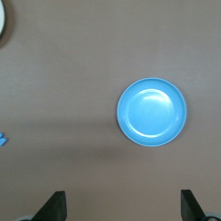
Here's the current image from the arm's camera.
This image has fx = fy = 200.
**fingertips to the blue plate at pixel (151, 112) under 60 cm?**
Yes.

